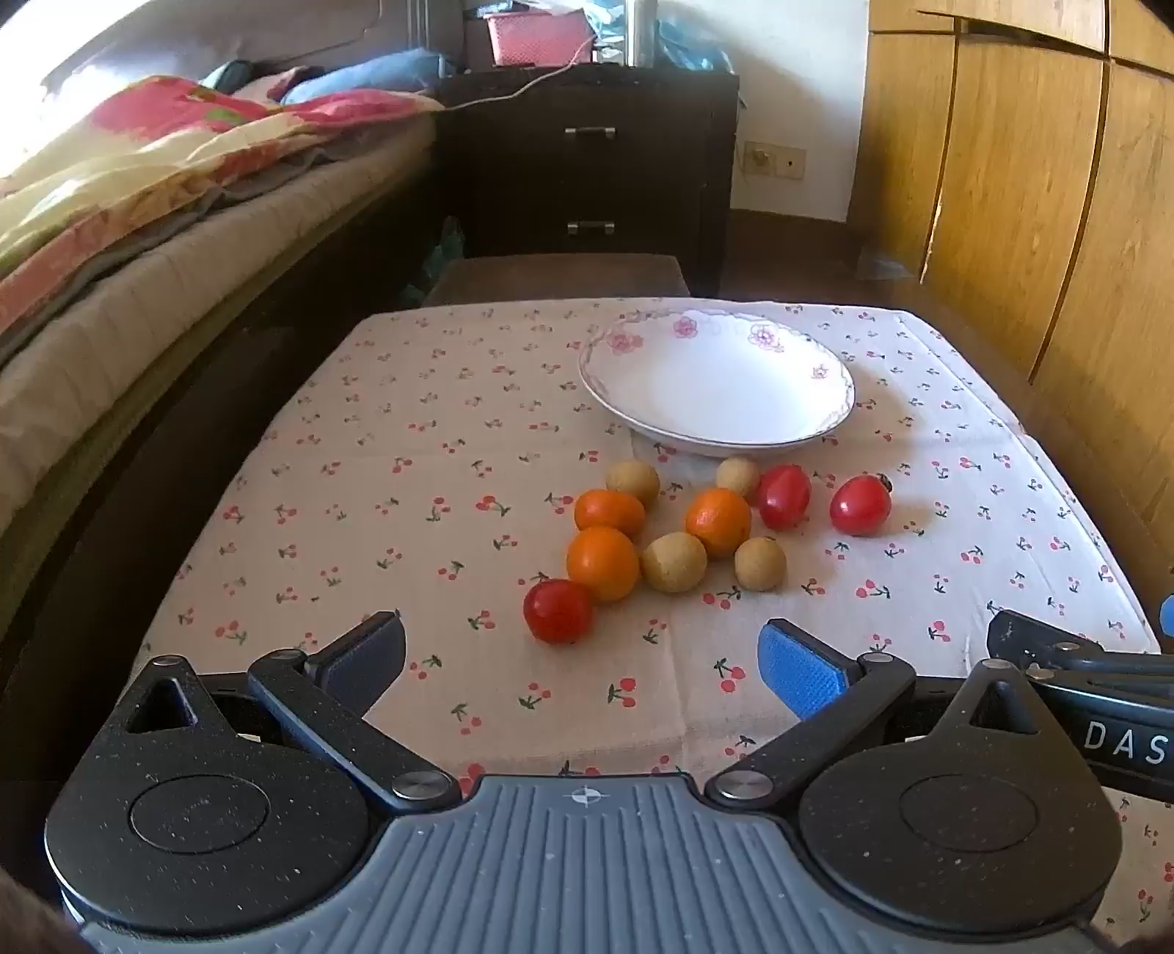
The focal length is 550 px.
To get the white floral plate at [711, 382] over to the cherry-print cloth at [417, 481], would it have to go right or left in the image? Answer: left
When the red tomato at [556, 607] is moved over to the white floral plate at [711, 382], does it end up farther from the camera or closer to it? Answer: farther
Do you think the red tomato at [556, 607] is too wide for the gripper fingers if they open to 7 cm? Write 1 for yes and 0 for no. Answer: 0
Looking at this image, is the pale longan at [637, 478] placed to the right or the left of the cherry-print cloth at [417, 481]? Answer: right
